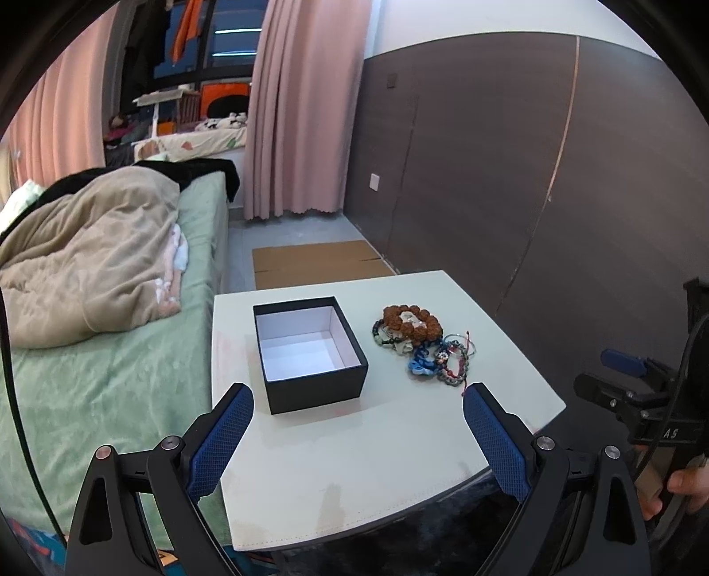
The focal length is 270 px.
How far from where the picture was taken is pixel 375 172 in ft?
4.633

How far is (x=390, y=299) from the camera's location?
456mm

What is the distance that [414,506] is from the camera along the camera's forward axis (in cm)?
20.6

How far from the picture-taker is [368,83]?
50.33 inches

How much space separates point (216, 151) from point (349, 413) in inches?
68.59

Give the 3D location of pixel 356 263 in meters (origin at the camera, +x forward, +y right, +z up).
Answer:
(1.420, -0.004, 0.233)

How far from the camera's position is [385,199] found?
54.06 inches

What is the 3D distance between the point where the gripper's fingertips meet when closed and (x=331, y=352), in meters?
0.221

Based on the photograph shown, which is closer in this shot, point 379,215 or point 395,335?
point 395,335

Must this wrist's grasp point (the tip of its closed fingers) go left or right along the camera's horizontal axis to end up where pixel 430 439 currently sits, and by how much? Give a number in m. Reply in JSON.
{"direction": "right", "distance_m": 0.080}

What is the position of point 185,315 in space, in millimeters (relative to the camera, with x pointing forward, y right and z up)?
(364, -266, -12)

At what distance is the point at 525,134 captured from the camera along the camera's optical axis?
56.6 centimetres

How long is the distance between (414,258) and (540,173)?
2.351ft

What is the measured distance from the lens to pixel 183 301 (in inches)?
15.26

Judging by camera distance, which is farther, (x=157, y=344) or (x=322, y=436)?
(x=157, y=344)

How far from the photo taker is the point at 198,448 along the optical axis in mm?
63

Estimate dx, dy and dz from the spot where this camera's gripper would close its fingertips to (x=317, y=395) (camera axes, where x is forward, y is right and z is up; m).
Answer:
(0.139, -0.040, -0.055)

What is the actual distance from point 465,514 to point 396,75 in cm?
182.5

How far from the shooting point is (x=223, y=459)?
0.244 feet

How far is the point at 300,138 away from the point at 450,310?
1.492m

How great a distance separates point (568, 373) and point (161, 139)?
2.246 meters

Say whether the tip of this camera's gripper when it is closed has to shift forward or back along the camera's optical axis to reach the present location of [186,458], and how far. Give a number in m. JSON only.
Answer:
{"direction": "back", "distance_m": 0.072}

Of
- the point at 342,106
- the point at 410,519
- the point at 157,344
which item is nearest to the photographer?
the point at 157,344

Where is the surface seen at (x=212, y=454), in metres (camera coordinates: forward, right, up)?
(0.067, -0.045, -0.046)

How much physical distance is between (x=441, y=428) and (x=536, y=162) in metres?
0.743

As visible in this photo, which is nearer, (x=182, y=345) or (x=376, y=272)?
(x=182, y=345)

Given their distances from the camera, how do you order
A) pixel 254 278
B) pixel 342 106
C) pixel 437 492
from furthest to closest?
pixel 342 106 → pixel 254 278 → pixel 437 492
